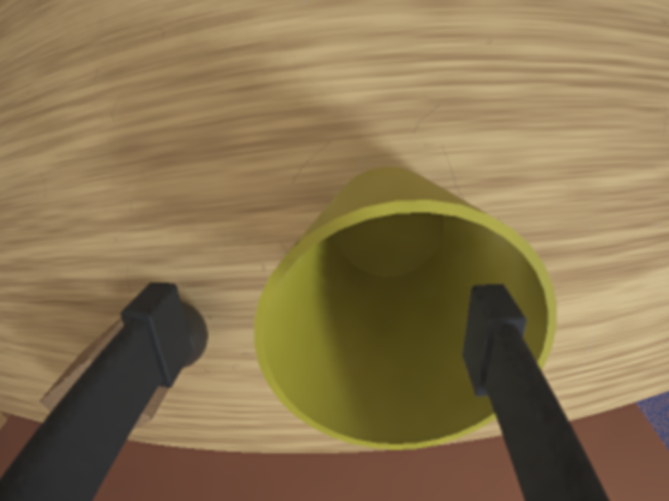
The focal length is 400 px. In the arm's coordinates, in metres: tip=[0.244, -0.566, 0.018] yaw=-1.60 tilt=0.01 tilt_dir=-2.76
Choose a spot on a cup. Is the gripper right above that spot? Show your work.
Cup: pixel (392, 312)
Going straight down, the gripper lands at: (340, 212)
Gap right in the picture ~ 0.025 m
Gap up in the picture ~ -0.041 m
Picture right, in the arm's axes = (cos(yaw), sin(yaw)) = (cos(-1.60), sin(-1.60)) = (-0.029, -1.000)
Picture up, in the arm's axes = (-sin(yaw), cos(yaw)) = (1.000, -0.029)
Move = gap right * picture right + gap up * picture up = 0.025 * (-0.029, -1.000) + (-0.041) * (1.000, -0.029) = (-0.042, -0.024) m
Goal = tip + move = (0.244, -0.566) + (-0.042, -0.024) = (0.202, -0.590) m
Length of the move = sqrt((-0.042)**2 + (-0.024)**2) = 0.048 m
Lined up (within 0.02 m)? 0.048 >= 0.02, so no
